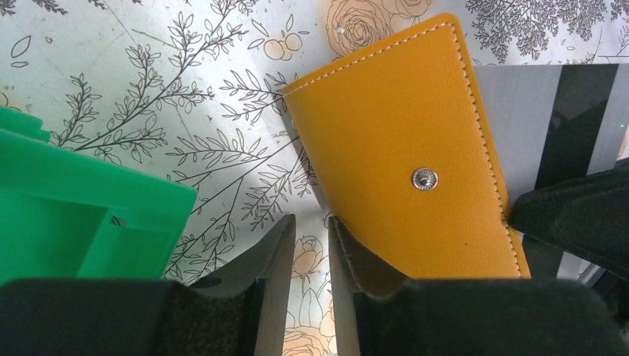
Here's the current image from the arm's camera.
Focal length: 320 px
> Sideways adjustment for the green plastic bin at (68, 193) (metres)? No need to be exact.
Left 0.05 metres
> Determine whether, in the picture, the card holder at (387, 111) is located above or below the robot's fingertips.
Above
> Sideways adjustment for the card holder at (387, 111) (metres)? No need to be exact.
Right 0.03 metres
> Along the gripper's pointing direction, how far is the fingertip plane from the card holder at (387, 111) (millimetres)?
~10 millimetres
